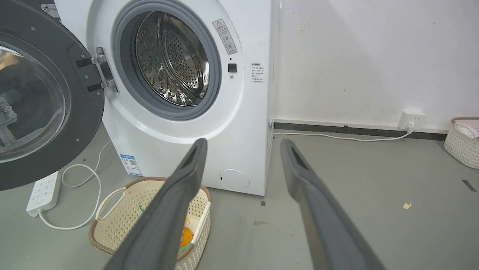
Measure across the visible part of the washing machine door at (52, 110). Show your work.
Physical size ≈ 41.8 cm
Opposite edges: (52, 17), (52, 173)
Size in pixels = 173 − 17 = 156 px
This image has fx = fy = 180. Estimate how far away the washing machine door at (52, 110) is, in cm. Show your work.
Depth = focal length × physical size ÷ size in pixels = 180 × 41.8 ÷ 156 = 48.2 cm
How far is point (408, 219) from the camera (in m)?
0.59
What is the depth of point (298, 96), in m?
1.00
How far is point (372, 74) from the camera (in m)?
0.85
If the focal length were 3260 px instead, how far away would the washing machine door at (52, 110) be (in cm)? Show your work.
Depth = focal length × physical size ÷ size in pixels = 3260 × 41.8 ÷ 156 = 873.5 cm
